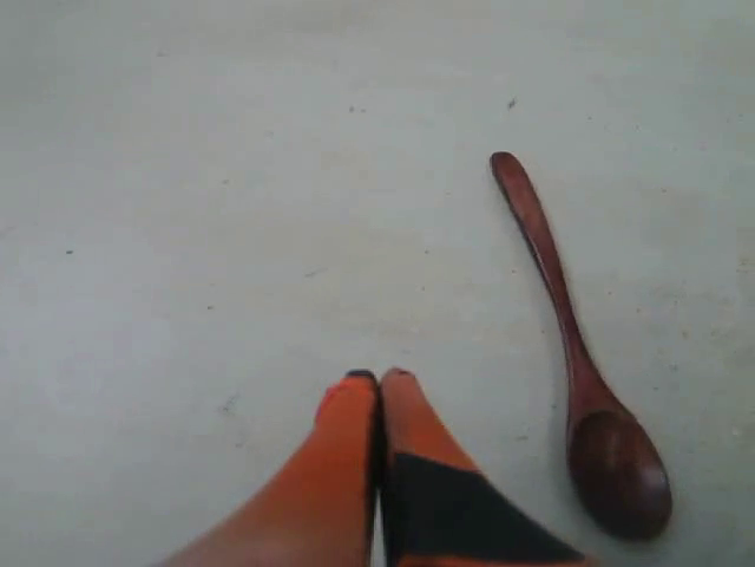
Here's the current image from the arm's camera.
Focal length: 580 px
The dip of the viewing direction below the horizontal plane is 73°.
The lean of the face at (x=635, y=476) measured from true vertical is 78°.
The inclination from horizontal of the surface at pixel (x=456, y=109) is 0°.
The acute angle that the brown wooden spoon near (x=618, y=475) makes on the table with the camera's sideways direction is 71°.
